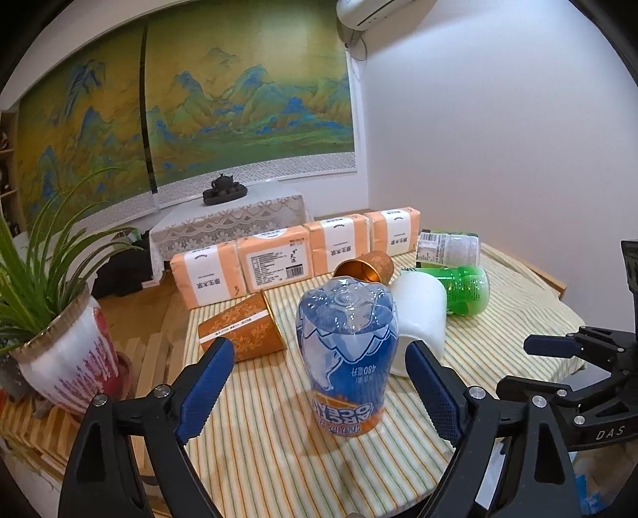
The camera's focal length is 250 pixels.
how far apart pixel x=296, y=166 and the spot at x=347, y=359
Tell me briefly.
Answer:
Roughly 68 inches in a straight line.
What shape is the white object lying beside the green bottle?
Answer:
Cylindrical
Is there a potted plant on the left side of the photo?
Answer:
Yes
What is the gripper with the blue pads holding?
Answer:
Nothing
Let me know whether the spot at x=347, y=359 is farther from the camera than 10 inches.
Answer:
No.
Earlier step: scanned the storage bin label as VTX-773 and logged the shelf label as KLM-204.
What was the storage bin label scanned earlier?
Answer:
VTX-773
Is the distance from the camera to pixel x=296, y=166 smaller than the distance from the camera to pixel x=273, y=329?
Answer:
No.
